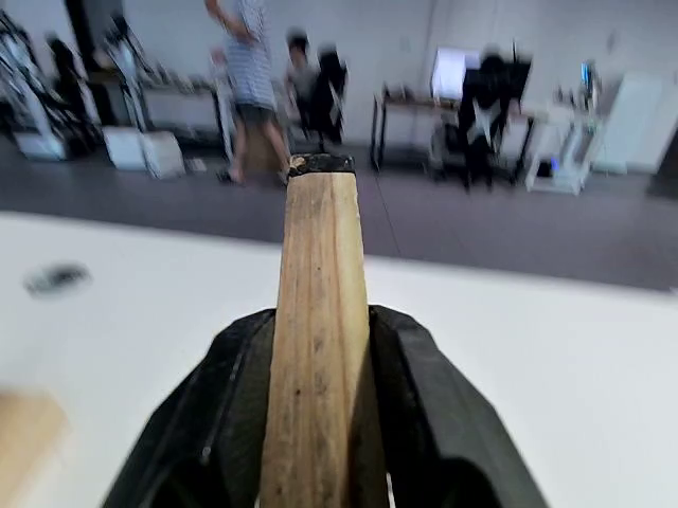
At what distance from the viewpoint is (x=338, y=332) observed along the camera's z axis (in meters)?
0.081

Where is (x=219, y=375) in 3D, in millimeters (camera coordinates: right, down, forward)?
(-23, 19, 64)

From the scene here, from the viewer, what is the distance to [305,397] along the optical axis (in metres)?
0.071

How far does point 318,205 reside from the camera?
0.378ft

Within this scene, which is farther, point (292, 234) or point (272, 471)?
point (292, 234)

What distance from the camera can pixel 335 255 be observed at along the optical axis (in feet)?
0.326

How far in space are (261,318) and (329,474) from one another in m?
0.040

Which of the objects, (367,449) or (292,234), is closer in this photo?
(367,449)

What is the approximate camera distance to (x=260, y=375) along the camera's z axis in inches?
2.84

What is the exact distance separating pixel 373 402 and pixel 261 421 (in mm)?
25

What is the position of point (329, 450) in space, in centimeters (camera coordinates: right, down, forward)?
(-0.1, 3.5, 6.5)

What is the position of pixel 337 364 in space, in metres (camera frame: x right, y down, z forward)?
(0.000, 0.020, 0.075)

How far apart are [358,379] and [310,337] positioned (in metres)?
0.016

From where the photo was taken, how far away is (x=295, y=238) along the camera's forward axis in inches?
4.25

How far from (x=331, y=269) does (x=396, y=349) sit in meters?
0.035

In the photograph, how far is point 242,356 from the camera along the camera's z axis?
0.223 ft

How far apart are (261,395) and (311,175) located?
0.087m

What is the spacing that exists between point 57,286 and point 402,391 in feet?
1.097

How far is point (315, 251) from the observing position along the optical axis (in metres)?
0.102

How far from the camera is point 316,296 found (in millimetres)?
90
